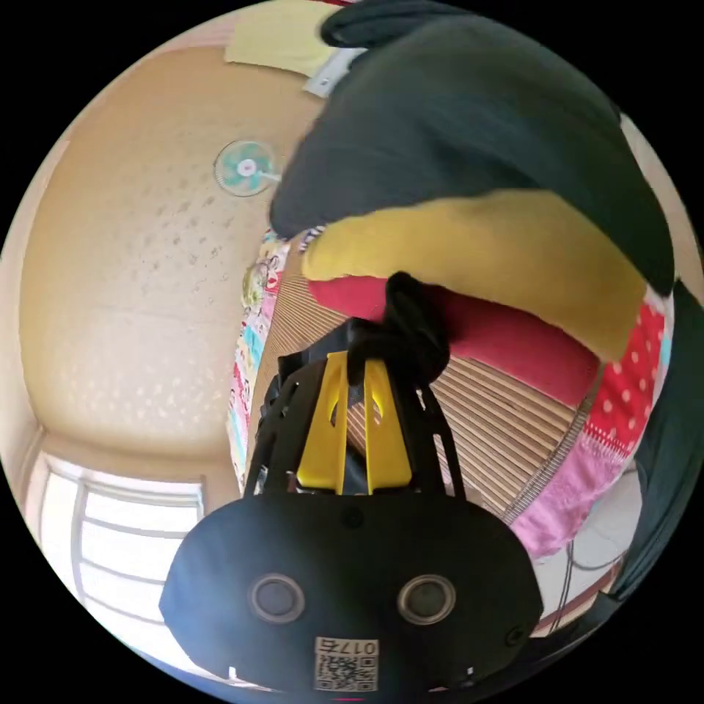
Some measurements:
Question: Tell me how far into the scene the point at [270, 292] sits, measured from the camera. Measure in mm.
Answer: The depth is 1003mm.

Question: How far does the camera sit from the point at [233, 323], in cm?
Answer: Depth: 154.2cm.

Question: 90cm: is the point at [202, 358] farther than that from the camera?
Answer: yep

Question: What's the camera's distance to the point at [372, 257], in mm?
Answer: About 147mm from the camera.

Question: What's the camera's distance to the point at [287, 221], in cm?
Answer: 17.0cm.

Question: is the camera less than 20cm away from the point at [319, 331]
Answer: nope

